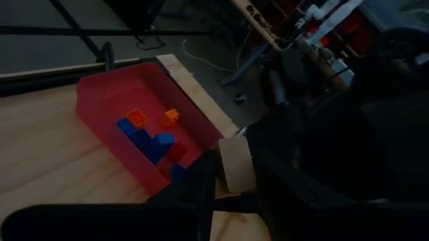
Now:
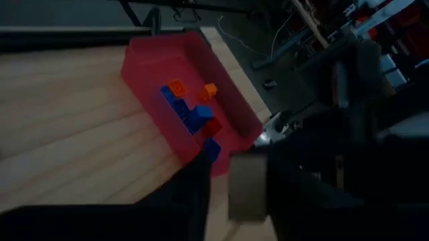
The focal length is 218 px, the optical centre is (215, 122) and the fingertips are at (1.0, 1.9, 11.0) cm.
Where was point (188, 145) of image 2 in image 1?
[152, 175]
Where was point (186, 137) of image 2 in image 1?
[148, 168]
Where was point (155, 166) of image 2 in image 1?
[120, 200]
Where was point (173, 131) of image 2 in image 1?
[134, 163]
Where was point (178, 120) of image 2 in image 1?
[138, 152]
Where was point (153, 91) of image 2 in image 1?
[110, 125]
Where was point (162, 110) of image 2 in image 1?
[121, 144]
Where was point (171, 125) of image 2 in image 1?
[131, 157]
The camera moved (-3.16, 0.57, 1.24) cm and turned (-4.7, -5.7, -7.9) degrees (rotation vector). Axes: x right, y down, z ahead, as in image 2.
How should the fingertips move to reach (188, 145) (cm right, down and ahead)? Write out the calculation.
Match in image 1: (152, 175)
Lens distortion: small
With the camera's turn undone = (152, 175) rotated by (4.7, 5.7, 7.9) degrees = (170, 148)
Disparity in x = 170 - 188 = -18 px
Pixels from centre = 170 - 215 = -45 px
Depth = (focal length * move right - pixels from centre * move ahead) / disparity = (218 * (-3.16) - (-45) * 1.24) / (-18) = (-688.88 - (-55.8)) / (-18) = -633.08 / (-18) = 35.2 cm
Right of the camera = (x - centre x) * depth / focal length = (188 - 215) * 35.2 / 218 = -4.4 cm
Down from the camera = (y - centre y) * depth / focal length = (145 - 122) * 35.2 / 218 = 3.7 cm
From the fingertips = (right, down, depth) - fingertips = (-4.4, 3.7, 35.2) - (1.0, 1.9, 11.0) = (-5.4, 1.8, 24.2) cm
If I closed now, would that point be between the fingertips? no
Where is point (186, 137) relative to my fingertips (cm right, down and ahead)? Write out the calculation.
Match in image 1: (148, 168)
Lens distortion: small
With the camera's turn undone = (148, 168) rotated by (4.7, 5.7, 7.9) degrees = (167, 141)
Disparity in x = 167 - 186 = -19 px
Pixels from centre = 167 - 215 = -48 px
Depth = (focal length * move right - pixels from centre * move ahead) / disparity = (218 * (-3.16) - (-48) * 1.24) / (-19) = (-688.88 - (-59.52)) / (-19) = -629.36 / (-19) = 33.1 cm
Right of the camera: about -4.6 cm
Down from the camera: about 2.3 cm
From the fingertips = (right, down, depth) - fingertips = (-4.6, 2.3, 33.1) - (1.0, 1.9, 11.0) = (-5.6, 0.4, 22.1) cm
If I closed now, would that point be between the fingertips? no
